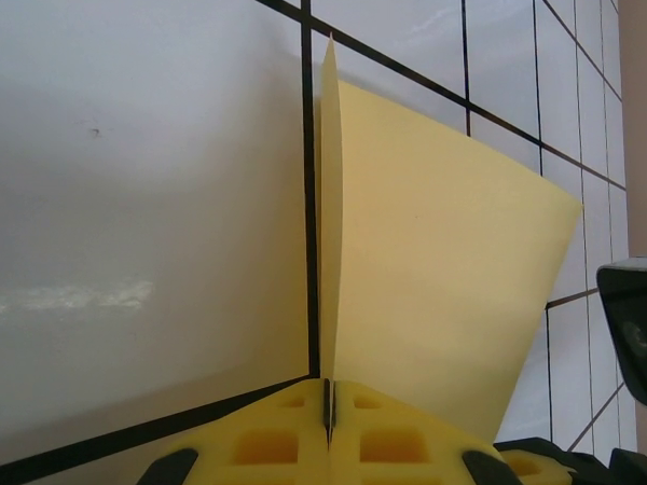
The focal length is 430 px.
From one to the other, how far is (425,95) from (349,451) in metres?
0.138

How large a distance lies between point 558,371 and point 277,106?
0.839 feet

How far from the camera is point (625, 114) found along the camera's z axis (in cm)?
51.6

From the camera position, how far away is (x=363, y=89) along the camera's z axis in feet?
0.449

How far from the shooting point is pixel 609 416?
0.372 meters

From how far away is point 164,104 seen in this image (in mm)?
88

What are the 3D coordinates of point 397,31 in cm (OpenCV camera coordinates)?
(2.6, -7.5, 15.3)

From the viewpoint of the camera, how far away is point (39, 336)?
70 mm

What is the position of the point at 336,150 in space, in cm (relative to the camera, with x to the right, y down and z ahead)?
(0.4, -2.5, 11.6)

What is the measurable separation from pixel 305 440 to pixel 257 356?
0.038 metres

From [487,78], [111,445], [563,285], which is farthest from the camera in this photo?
[563,285]

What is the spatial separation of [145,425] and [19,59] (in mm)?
69

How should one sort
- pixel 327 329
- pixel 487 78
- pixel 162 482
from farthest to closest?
1. pixel 487 78
2. pixel 327 329
3. pixel 162 482

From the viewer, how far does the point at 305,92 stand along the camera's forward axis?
118mm

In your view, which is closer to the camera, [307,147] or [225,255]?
[225,255]

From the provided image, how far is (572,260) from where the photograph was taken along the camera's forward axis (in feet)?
1.002

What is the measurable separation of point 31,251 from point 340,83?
0.091 meters

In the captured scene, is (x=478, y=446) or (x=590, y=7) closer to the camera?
(x=478, y=446)

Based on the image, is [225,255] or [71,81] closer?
[71,81]

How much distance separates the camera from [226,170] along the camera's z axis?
98 mm

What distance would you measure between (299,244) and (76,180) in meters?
0.055

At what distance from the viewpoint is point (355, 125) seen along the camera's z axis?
0.422ft

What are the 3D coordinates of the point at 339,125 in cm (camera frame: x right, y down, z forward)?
(0.4, -3.2, 11.6)
